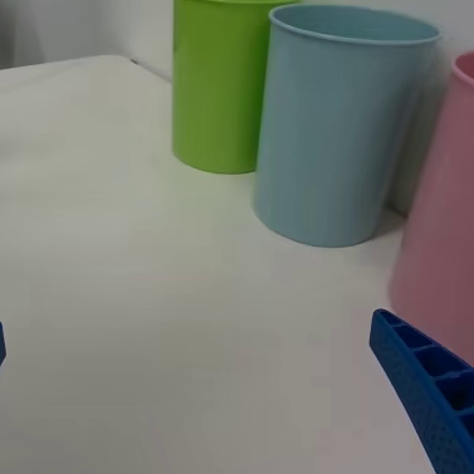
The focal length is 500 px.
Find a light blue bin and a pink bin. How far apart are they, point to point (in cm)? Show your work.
Light blue bin: pixel (337, 106), depth ≈ 44.8 cm
Pink bin: pixel (441, 274), depth ≈ 38.7 cm
Offset in the image plane ≈ 15.7 cm
Depth offset = 44.8 − 38.7 = 6.1 cm
Distance = √(offset in the image plane² + depth offset²) = √(15.7² + 6.1²) = 16.8 cm
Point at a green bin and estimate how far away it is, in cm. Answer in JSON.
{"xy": [220, 42], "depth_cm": 56.7}
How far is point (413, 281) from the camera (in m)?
0.421
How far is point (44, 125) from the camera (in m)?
0.767
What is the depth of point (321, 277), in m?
0.488
